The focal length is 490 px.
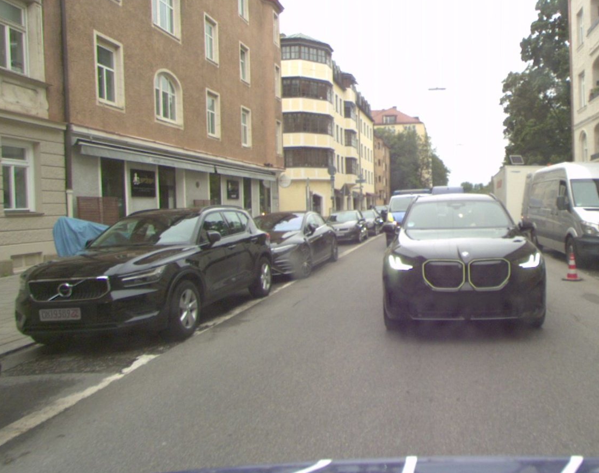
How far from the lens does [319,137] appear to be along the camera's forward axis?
46.1m

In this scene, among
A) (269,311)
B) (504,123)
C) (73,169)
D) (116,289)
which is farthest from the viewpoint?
(504,123)

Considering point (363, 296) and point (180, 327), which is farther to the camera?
point (363, 296)

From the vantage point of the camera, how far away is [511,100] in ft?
146

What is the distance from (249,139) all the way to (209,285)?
69.6ft

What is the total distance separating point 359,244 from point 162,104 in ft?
30.1

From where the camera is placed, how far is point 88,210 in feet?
50.4

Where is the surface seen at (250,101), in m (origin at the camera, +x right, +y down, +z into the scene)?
(-2.38, -7.26, 27.26)

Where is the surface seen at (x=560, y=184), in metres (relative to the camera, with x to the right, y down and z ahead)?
(6.50, -1.28, 11.07)

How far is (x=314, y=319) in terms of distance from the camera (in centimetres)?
755

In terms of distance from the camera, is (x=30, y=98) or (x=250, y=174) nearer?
(x=30, y=98)

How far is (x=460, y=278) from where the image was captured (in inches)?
197

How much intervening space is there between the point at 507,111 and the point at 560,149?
6382 millimetres

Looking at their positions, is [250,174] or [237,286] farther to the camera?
[250,174]

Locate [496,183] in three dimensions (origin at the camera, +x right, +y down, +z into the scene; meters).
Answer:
(9.68, -2.57, 22.57)

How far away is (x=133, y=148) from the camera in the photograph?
695 inches

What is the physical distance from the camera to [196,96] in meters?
21.7

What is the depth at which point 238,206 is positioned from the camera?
84.3ft

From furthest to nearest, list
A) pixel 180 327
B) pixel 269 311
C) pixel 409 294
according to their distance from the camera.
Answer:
1. pixel 269 311
2. pixel 180 327
3. pixel 409 294

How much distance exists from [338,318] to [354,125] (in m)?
50.7

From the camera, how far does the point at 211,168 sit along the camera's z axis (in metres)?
22.2

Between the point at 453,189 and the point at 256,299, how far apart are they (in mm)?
18921

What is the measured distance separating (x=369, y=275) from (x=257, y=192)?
56.8 feet
